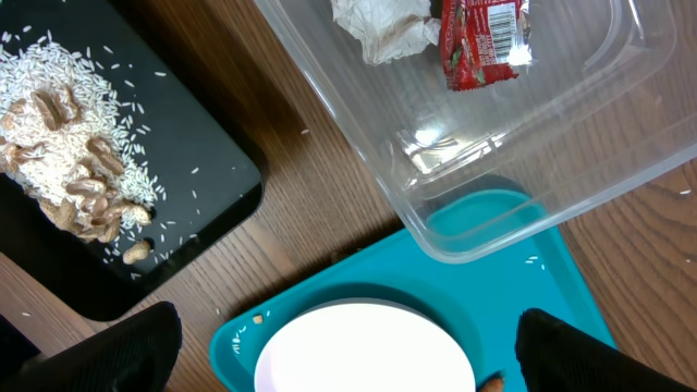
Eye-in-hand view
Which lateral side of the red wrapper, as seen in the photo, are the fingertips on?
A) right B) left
B) left
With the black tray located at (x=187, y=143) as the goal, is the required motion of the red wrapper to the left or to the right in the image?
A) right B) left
B) left
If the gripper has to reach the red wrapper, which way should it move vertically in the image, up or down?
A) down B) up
B) up
